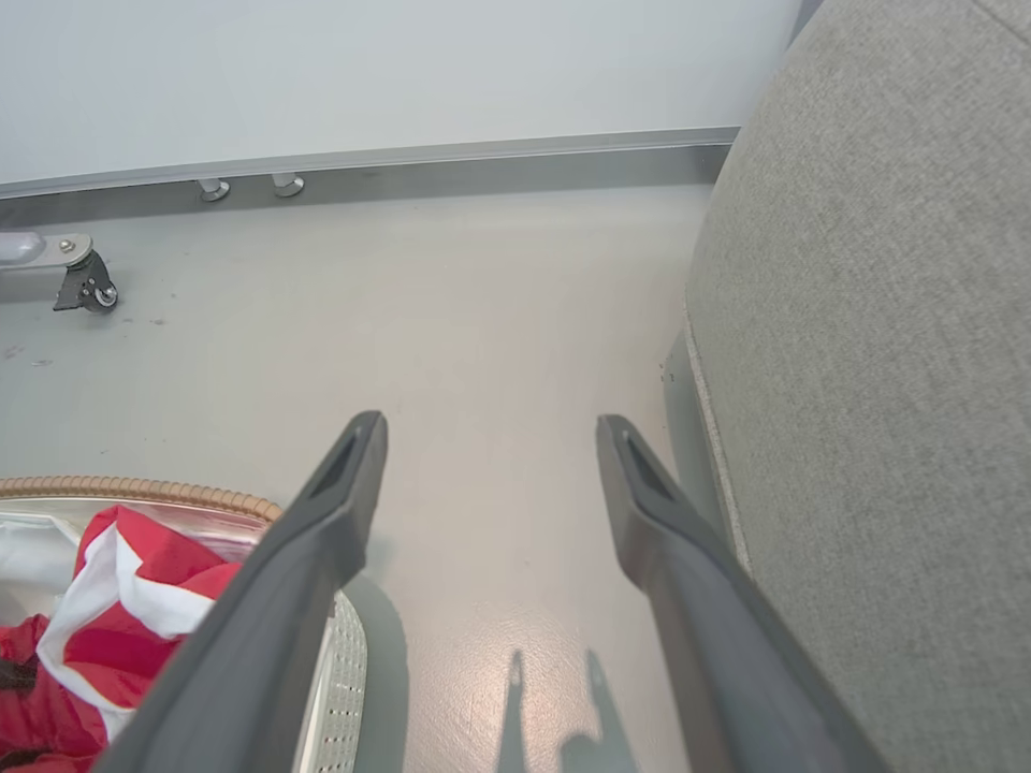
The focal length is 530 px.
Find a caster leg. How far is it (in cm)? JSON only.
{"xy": [85, 285], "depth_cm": 55.1}
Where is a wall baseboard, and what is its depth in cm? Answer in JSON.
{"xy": [429, 156], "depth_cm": 57.4}
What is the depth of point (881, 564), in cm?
16.1
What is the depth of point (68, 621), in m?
0.26
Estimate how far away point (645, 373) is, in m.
0.47
